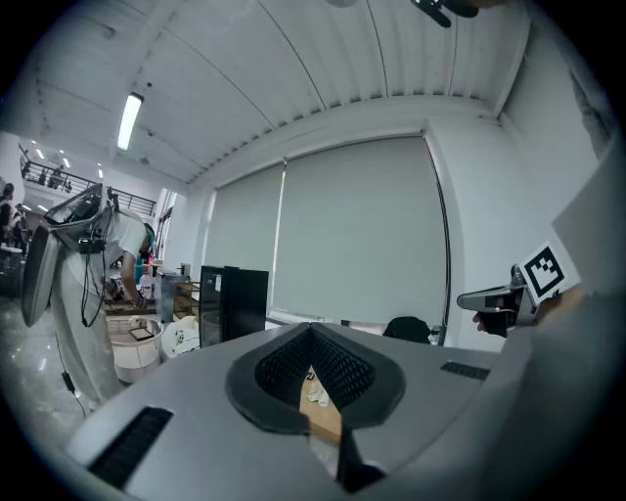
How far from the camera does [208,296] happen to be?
88.5 cm

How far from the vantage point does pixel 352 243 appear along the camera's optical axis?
1.329 m

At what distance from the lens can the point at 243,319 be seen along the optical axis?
0.901 meters

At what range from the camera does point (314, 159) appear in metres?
1.652

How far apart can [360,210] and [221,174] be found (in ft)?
8.167

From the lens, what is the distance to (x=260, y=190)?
1.977m

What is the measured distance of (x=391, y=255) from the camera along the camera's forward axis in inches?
46.11

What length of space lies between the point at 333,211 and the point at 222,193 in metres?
2.232

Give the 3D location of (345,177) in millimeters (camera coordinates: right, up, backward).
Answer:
(387, 785, -1441)

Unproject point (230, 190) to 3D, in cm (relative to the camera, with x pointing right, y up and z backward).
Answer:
(-139.9, 109.7, -234.4)

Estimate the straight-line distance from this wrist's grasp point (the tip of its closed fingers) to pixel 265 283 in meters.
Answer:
1.070

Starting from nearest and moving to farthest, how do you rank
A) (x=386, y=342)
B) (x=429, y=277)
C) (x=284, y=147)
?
(x=386, y=342), (x=429, y=277), (x=284, y=147)

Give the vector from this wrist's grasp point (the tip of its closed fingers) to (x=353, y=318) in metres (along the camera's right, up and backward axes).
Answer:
(0.390, -0.543, -1.117)

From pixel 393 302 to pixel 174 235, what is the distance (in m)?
4.545

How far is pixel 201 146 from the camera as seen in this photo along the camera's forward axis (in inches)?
70.75

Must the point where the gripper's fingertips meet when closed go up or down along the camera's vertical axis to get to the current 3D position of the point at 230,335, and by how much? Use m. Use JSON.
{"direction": "down", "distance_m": 0.475}

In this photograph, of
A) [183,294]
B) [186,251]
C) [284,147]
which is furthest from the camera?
[186,251]

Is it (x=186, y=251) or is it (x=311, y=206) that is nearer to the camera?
(x=311, y=206)

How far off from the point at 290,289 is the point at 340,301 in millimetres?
540

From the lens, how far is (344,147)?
4.910ft

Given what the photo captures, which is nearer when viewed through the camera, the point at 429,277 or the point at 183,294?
the point at 429,277

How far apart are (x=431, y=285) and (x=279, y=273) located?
4.863 feet

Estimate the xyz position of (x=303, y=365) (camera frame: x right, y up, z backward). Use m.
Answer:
(-0.004, -0.083, -0.093)

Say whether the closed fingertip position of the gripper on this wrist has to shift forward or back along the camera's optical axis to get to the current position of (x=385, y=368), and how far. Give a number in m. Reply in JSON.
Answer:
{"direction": "back", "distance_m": 0.059}

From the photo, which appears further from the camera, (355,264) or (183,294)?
(183,294)

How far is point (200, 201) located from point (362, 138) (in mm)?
3035

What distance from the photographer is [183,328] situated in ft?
4.289
